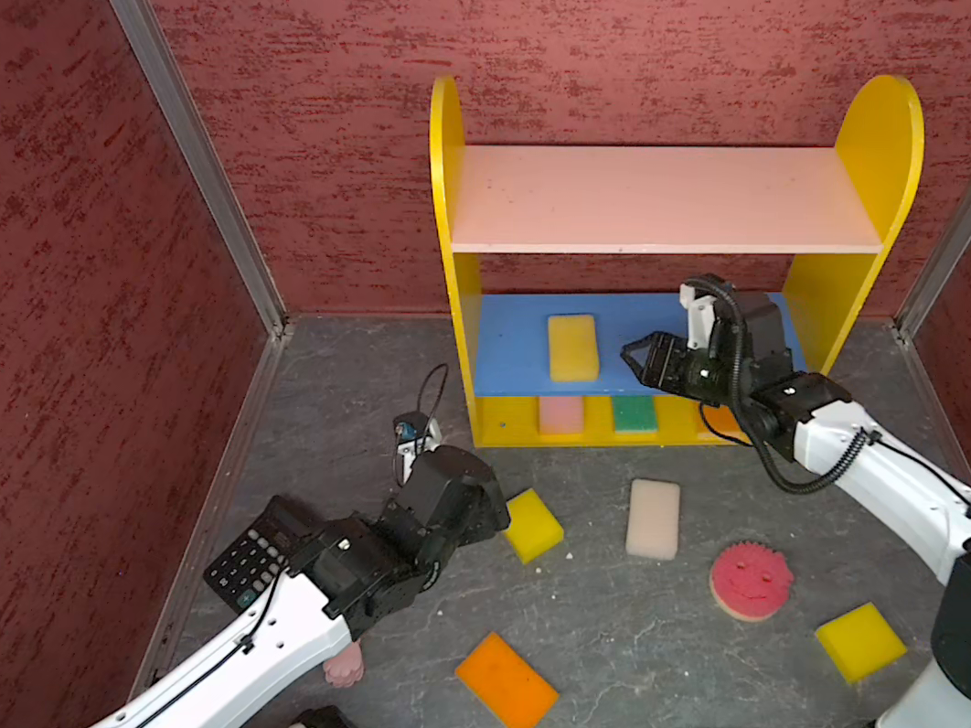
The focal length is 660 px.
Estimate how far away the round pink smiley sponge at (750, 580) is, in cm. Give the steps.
Opposite edges: (732, 615), (767, 546)
True size ~ 10.5 cm
Apparent size = sqrt((767 - 732)**2 + (615 - 546)**2) = 77 px
Depth = focal length * true size / apparent size = 660 * 10.5 / 77 = 90.0 cm
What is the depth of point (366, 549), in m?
0.521
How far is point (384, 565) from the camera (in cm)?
51.0
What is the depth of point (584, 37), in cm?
87.3
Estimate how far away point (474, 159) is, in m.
0.847
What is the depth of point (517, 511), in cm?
95.3
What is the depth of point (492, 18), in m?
0.852
